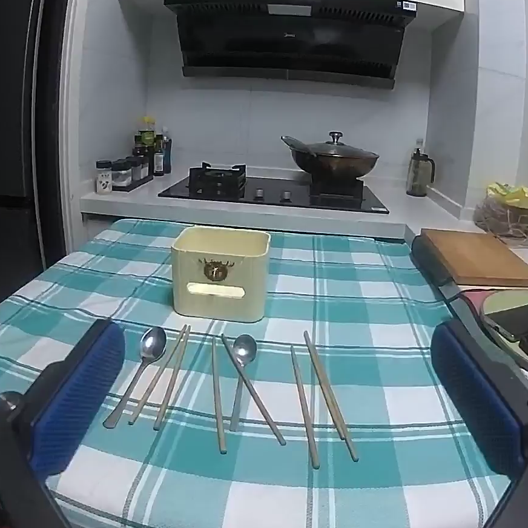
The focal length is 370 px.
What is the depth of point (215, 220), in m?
1.082
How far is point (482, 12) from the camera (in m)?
0.944
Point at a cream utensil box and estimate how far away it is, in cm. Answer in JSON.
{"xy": [220, 266], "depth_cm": 58.7}
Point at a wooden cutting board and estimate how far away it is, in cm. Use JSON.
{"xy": [475, 258], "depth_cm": 72.6}
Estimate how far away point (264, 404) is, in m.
0.425
